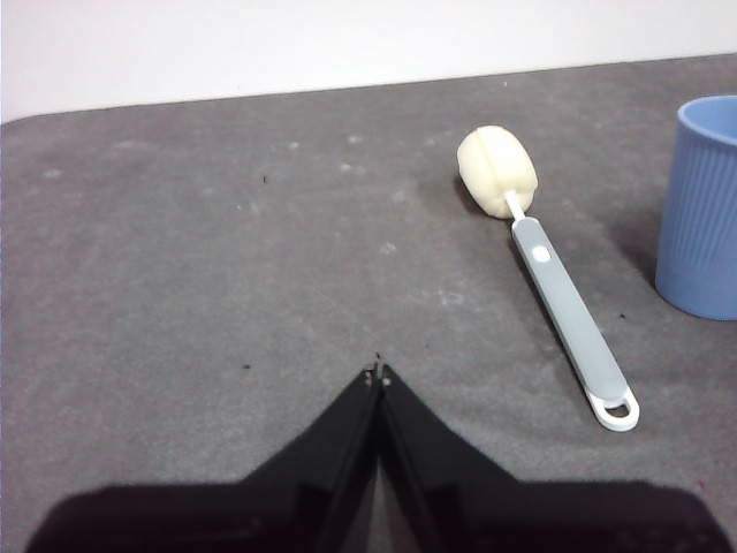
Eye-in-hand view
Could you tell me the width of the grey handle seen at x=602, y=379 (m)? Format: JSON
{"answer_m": 0.019}
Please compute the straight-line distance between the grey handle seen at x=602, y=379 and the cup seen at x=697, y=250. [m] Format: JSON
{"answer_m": 0.095}
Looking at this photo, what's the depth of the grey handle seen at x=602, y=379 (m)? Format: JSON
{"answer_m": 0.252}
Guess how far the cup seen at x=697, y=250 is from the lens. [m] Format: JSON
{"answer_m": 0.283}
